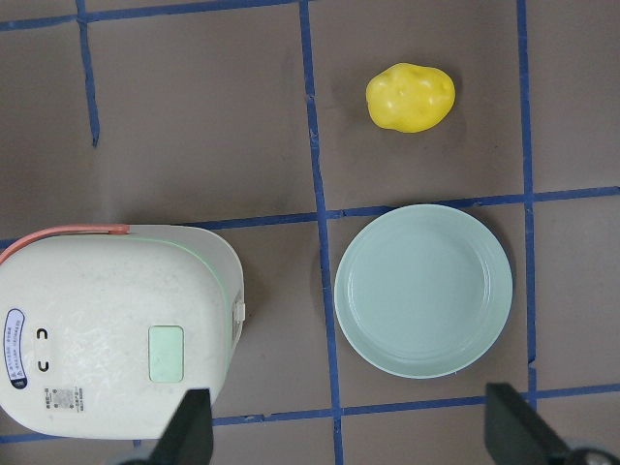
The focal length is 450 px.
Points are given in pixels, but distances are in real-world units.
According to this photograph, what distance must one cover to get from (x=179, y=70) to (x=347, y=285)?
0.993 ft

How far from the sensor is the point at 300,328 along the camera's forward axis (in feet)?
1.74

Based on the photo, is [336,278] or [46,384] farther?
[336,278]

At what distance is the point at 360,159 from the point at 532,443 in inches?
16.23

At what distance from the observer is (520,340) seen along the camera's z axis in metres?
0.53

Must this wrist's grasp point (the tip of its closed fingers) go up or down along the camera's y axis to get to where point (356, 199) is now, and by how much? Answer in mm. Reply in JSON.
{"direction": "up", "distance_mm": 95}

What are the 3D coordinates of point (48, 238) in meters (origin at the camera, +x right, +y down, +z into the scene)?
(-0.211, 0.007, 0.353)

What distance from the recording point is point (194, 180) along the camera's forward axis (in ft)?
1.67

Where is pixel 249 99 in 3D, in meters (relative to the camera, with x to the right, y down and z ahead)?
(-0.074, -0.145, 0.497)

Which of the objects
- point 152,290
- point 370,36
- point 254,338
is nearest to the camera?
point 152,290

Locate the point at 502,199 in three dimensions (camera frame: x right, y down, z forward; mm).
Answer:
(213, -35, 510)

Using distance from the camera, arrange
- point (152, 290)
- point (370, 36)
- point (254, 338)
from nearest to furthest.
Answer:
point (152, 290)
point (370, 36)
point (254, 338)

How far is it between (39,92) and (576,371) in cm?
70.1

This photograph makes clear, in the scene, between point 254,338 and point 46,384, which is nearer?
point 46,384

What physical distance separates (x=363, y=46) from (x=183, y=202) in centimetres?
26.6

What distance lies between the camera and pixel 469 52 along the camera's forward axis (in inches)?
19.32

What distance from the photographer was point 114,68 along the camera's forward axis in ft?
1.62

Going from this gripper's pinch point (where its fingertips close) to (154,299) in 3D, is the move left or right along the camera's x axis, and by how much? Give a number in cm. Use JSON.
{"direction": "left", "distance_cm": 13.2}

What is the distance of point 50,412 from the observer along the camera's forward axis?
0.34 m

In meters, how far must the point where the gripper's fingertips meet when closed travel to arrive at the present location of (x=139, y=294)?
0.23

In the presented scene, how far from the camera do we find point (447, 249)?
50.8 centimetres

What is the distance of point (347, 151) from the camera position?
0.50 m

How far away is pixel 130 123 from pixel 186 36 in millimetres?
115

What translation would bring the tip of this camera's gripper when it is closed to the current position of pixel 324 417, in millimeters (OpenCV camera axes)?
(-1, 167, 383)

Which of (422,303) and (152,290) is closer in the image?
(152,290)

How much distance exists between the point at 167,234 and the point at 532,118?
0.41 m

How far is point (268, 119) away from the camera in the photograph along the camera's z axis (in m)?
0.50
